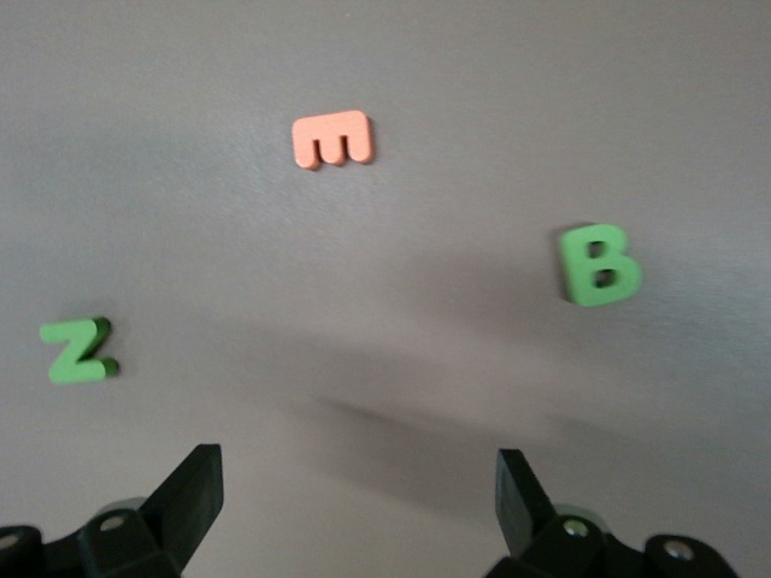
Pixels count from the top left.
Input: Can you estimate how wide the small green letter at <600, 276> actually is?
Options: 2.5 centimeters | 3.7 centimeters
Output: 2.5 centimeters
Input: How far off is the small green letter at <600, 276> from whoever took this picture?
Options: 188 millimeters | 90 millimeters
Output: 188 millimeters
